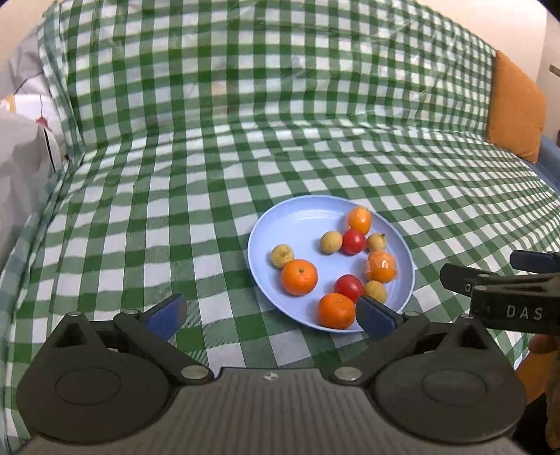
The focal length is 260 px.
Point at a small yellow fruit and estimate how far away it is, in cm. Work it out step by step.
Position in the image: (282, 253)
Edge pixels: (272, 262), (290, 248)
Span in pixels = √((290 − 272)² + (262 − 248)²) = 23 px
True span ≈ 2.6 cm
Depth = focal length × true span ÷ span in pixels = 260 × 2.6 ÷ 23 = 29.4 cm
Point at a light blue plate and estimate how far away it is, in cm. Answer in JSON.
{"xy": [298, 222], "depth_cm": 34.6}
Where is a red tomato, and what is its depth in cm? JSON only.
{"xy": [352, 239], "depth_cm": 30.9}
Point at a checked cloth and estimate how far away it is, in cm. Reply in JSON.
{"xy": [201, 114], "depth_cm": 52.2}
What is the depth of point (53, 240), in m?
0.282
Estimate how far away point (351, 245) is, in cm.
30.9
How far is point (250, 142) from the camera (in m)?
0.494
